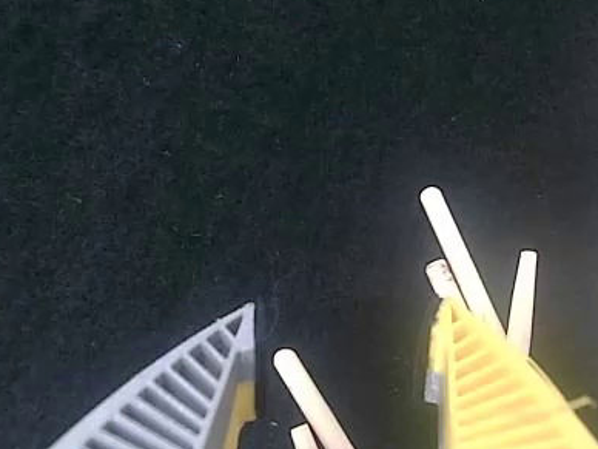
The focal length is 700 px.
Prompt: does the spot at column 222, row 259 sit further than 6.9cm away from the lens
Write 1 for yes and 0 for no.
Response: 1

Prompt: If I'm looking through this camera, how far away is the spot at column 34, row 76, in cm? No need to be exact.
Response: About 18cm

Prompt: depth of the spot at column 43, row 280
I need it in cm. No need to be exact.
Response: About 17cm

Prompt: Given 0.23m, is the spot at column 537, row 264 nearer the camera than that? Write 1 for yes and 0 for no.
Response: 1

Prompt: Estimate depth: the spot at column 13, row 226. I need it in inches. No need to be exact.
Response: About 7in

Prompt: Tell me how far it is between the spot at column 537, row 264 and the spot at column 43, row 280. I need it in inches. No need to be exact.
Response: About 5in

